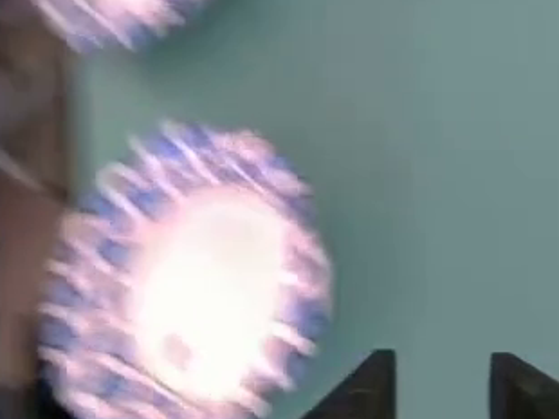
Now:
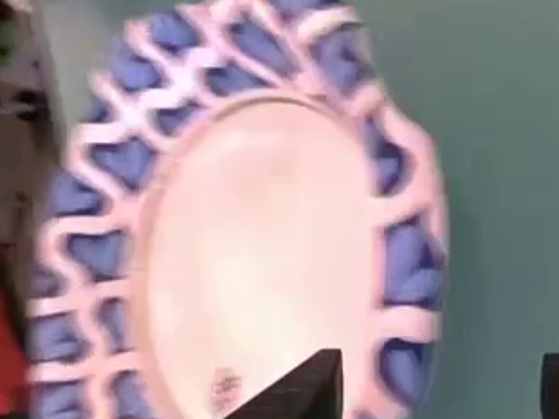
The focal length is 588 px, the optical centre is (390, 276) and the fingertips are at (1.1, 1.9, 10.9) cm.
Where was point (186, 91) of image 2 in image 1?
[201, 173]
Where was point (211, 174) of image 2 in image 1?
[202, 223]
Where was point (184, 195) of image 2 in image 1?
[182, 231]
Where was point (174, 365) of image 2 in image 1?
[146, 330]
